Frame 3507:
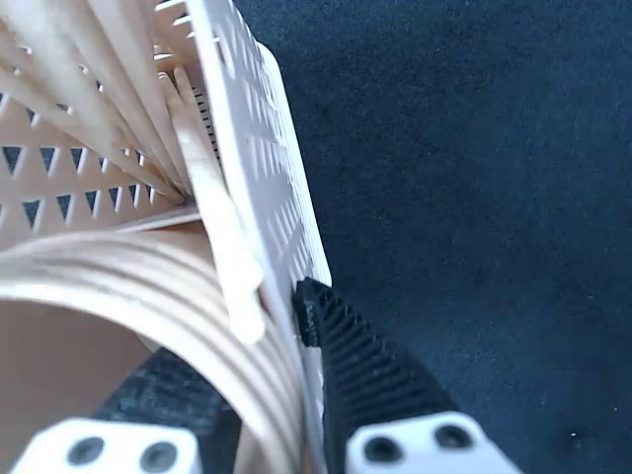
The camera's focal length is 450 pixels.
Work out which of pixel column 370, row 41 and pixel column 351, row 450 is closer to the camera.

pixel column 351, row 450

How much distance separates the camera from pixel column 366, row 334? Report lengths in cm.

10.5 centimetres

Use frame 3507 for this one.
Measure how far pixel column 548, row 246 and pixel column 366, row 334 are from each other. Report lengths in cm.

17.6 centimetres

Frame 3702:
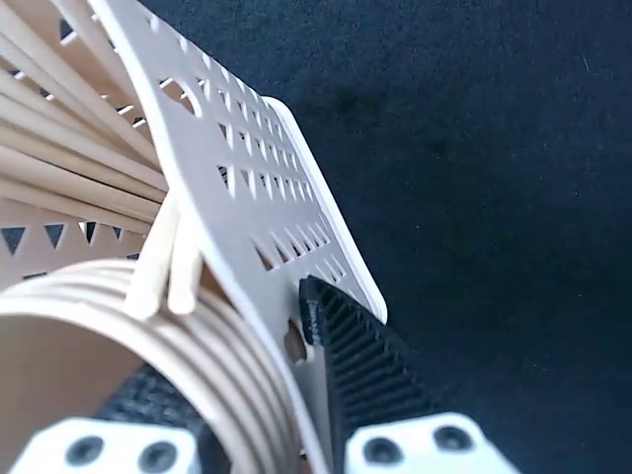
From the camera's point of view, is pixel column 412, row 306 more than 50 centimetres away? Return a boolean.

false

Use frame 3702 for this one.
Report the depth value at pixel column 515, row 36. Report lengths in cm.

19.4 centimetres

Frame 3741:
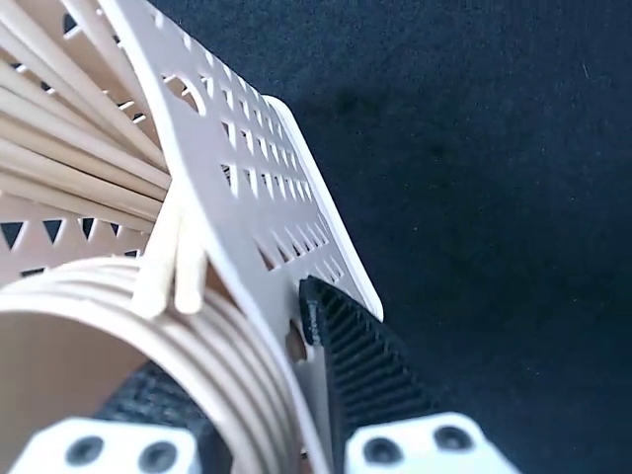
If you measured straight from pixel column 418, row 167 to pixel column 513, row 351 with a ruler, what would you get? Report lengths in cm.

9.7 centimetres

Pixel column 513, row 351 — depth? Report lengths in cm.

21.1 centimetres

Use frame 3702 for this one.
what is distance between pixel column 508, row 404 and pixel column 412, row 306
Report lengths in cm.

6.5 centimetres

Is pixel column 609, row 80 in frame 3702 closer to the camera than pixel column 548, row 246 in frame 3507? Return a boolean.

true

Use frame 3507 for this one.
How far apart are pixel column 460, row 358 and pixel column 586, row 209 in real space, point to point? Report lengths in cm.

10.3 centimetres

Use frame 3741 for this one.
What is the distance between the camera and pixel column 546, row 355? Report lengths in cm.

21.0 centimetres

